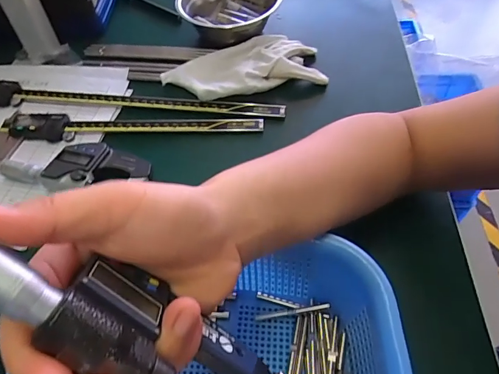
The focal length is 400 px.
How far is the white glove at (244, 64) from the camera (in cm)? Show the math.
Endpoints: (160, 75), (317, 53)
Physical span ≈ 18.7 cm
Span in the image = √((317 − 160)² + (75 − 53)²) = 159 px
Depth = focal length × physical span ÷ span in the image = 400 × 18.7 ÷ 159 = 47.0 cm
